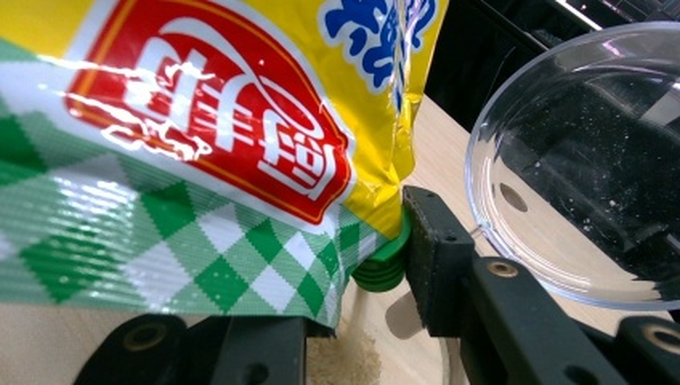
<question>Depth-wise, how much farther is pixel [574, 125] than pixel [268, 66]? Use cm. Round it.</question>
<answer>6</answer>
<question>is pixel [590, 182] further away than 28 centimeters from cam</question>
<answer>nope</answer>
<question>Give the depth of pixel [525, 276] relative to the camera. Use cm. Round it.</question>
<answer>7</answer>
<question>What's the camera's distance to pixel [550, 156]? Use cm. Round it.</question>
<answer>12</answer>
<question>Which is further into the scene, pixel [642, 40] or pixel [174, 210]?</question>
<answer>pixel [642, 40]</answer>
